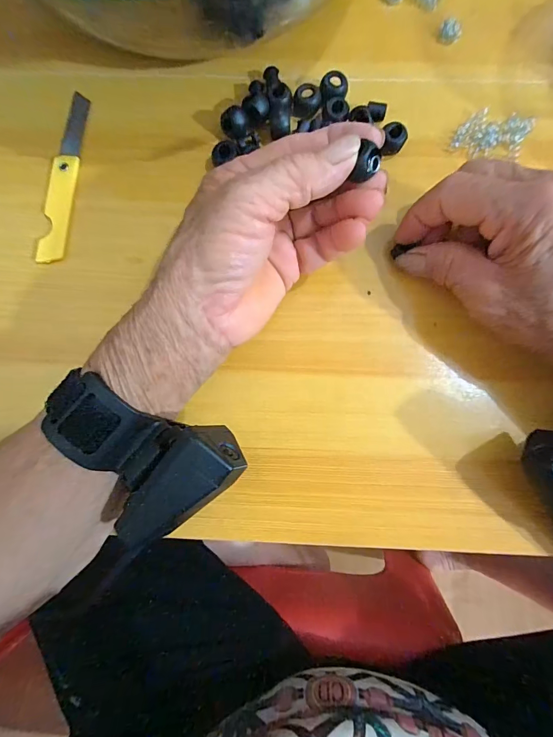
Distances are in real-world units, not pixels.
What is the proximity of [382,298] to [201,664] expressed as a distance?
14.04 inches

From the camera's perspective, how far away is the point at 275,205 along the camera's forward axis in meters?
0.16

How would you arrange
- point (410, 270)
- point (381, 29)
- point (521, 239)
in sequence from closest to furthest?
point (521, 239) → point (410, 270) → point (381, 29)

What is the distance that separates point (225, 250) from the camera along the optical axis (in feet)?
0.51

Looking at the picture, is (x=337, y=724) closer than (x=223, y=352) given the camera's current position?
No

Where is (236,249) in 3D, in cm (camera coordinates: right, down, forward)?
(-1.7, -5.1, 15.6)

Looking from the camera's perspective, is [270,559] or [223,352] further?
[270,559]

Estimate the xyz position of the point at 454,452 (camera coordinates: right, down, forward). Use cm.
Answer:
(10.7, 5.1, 21.8)

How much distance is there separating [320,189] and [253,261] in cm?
4.4

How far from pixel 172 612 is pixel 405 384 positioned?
0.30 meters

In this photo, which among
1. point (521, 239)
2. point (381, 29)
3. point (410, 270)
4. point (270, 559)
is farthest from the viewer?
point (270, 559)

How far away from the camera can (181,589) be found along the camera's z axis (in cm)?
34.7

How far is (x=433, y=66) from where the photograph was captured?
24.3 cm

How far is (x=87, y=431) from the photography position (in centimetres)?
16.2

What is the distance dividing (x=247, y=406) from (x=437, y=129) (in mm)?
218

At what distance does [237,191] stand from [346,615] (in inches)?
17.38

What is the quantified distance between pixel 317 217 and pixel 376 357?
89mm

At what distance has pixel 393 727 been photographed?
0.24m

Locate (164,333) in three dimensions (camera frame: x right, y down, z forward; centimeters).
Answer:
(-5.0, -1.6, 16.4)

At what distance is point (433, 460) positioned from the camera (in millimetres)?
218

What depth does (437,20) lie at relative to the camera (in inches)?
9.55

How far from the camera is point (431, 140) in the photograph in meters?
0.24

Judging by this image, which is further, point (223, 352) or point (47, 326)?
point (47, 326)
